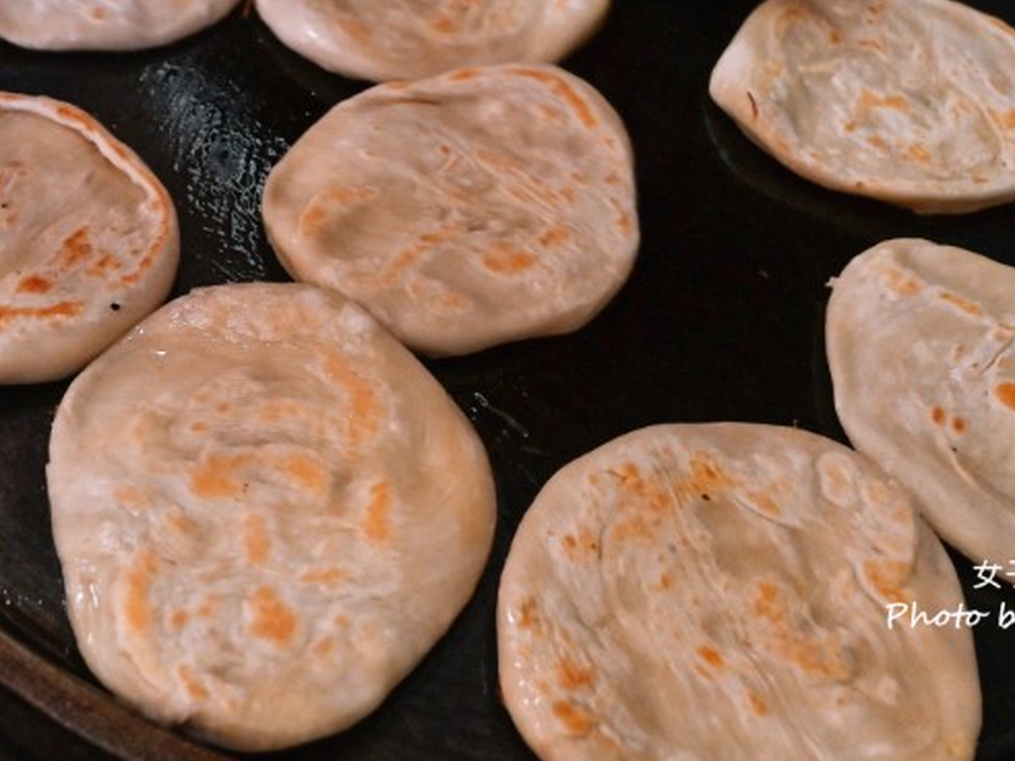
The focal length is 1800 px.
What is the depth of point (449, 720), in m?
0.445
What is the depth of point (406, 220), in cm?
53.4
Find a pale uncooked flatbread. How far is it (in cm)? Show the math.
Pixel: (736, 640)
Edge pixels: (507, 551), (976, 731)
Apparent span = √((976 - 507)² + (731 - 551)²) = 502 px
True span ≈ 12.8 cm
Depth = focal length × true span / apparent span = 1800 × 12.8 / 502 = 45.9 cm
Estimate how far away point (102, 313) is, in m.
0.499
